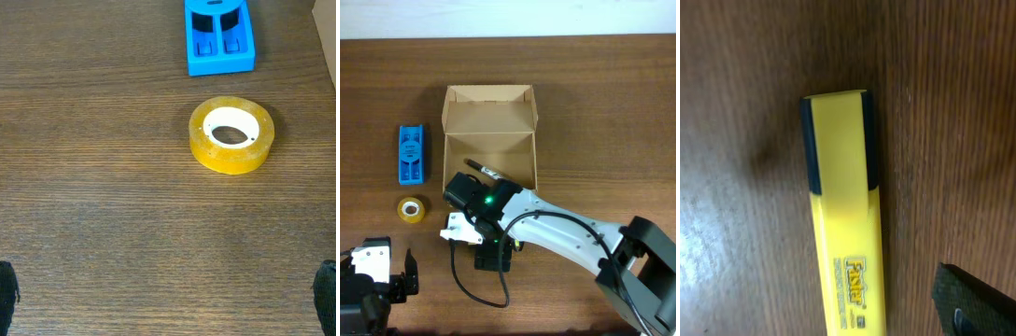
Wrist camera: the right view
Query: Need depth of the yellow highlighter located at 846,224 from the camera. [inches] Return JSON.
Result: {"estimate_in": 4.4}
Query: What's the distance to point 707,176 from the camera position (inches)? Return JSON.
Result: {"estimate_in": 4.6}
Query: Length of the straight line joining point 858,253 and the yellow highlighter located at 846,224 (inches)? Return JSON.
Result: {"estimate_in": 0.5}
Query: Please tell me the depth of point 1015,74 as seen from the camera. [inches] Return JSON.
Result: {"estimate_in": 4.5}
